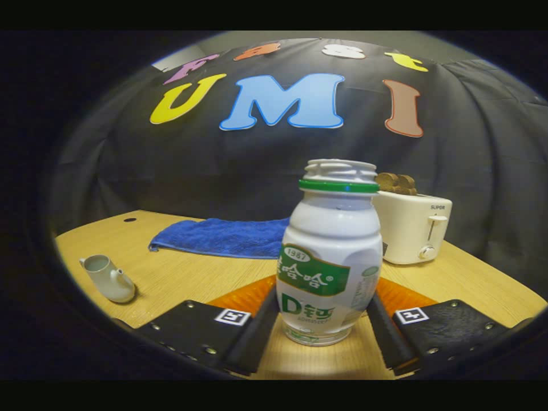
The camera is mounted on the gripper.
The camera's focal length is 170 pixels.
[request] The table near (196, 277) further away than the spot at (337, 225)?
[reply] Yes
